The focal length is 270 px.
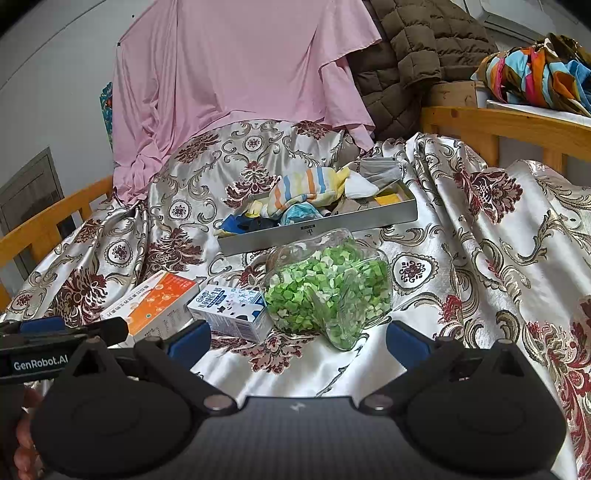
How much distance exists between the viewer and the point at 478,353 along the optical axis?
0.075m

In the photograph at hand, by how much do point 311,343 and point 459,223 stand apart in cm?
22.2

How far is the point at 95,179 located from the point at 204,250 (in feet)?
3.796

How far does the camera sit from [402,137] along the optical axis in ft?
2.400

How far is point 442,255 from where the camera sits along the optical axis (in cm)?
29.3

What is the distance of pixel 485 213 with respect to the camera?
28.4 centimetres

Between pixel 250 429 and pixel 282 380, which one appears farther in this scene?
pixel 282 380

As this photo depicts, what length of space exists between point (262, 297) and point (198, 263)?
0.218 m

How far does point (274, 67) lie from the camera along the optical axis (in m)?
0.928

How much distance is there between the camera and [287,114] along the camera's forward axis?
98.1 centimetres

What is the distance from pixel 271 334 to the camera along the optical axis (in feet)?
0.968

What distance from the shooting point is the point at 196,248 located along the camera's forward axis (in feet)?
1.675

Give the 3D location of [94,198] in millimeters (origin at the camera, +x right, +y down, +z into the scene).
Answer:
(-690, -201, 728)

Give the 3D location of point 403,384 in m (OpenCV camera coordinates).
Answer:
(0.027, 0.033, 0.062)

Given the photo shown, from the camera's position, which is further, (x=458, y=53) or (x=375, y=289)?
(x=458, y=53)

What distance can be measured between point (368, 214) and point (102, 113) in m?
1.399

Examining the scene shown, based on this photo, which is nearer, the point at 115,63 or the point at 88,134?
the point at 115,63

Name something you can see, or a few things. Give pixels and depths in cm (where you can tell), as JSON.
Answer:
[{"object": "jar", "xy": [328, 288], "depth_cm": 26.8}, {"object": "tray", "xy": [317, 230]}]
